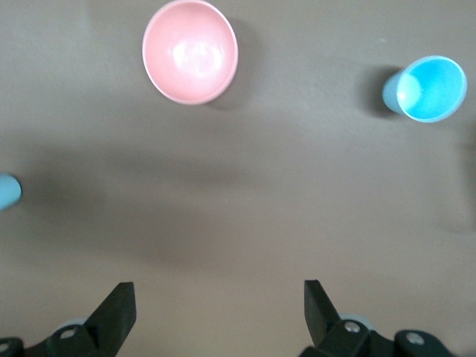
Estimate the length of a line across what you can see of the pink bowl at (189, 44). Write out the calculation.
Physical span ≈ 13.5 cm
Edges: (143, 52), (237, 52)
Span in pixels = 237 − 143 = 94 px
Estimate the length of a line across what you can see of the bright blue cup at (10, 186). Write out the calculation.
Physical span ≈ 5.6 cm
Edges: (10, 175), (10, 205)
Span in pixels = 205 − 175 = 30 px
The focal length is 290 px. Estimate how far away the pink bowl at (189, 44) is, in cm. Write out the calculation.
Depth = focal length × physical span ÷ span in pixels = 290 × 13.5 ÷ 94 = 41.6 cm
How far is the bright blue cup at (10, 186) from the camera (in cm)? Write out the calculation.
Depth = focal length × physical span ÷ span in pixels = 290 × 5.6 ÷ 30 = 54.1 cm
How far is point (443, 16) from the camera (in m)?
0.396
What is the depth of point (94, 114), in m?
0.488
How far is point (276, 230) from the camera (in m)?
0.502
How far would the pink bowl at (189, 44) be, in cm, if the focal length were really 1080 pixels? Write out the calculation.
Depth = focal length × physical span ÷ span in pixels = 1080 × 13.5 ÷ 94 = 155.1 cm
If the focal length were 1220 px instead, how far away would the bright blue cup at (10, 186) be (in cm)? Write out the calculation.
Depth = focal length × physical span ÷ span in pixels = 1220 × 5.6 ÷ 30 = 227.7 cm
